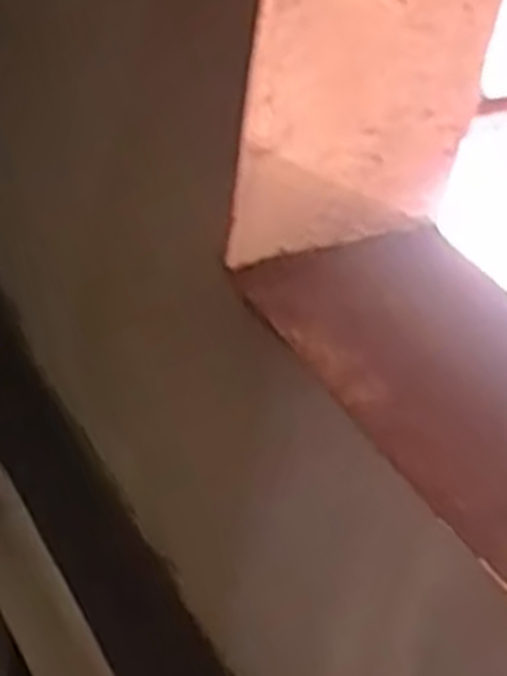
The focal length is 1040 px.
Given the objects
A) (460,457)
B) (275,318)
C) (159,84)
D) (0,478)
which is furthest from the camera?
(159,84)

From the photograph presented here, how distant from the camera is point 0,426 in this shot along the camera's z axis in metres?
0.989

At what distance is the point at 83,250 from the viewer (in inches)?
37.85

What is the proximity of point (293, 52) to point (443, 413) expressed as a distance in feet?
0.577

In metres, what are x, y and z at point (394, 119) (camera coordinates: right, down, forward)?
(0.070, -0.108, 0.547)

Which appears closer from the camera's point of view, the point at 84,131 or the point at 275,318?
the point at 275,318

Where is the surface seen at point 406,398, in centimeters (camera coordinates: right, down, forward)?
(7.1, 2.9, 49.1)

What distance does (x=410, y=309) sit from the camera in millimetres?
542

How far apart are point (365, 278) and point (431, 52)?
0.113 meters

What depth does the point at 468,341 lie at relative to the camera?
1.716 feet

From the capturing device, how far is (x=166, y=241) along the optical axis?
3.222 ft

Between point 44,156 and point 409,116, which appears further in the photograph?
point 44,156

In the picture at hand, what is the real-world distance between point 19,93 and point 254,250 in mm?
377

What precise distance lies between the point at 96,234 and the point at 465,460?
577 millimetres

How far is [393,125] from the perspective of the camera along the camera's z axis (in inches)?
21.61

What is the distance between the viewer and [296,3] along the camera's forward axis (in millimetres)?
474

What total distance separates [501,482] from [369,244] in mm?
181

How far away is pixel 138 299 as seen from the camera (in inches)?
39.43

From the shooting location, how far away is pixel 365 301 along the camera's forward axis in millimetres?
543

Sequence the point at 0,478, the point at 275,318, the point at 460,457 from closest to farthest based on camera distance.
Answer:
the point at 460,457
the point at 275,318
the point at 0,478

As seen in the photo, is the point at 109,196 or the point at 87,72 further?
the point at 109,196

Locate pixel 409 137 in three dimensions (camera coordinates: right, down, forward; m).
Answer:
(0.079, -0.101, 0.558)

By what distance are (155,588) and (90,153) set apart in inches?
15.89
